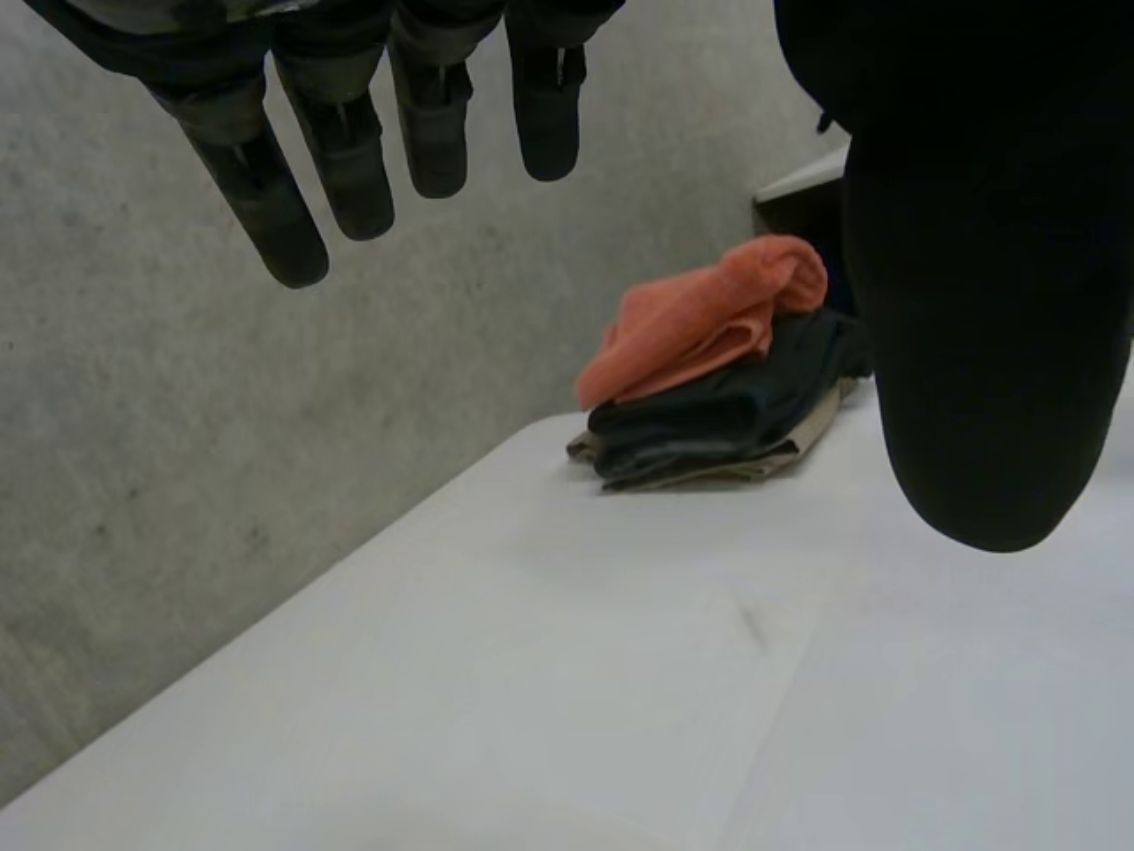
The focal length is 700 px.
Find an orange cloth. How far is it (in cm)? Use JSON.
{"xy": [700, 320], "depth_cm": 55.8}
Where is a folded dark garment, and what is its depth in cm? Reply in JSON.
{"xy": [727, 417], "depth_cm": 55.3}
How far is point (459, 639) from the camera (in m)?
0.514
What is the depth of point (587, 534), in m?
0.599
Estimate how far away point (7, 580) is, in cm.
54.5
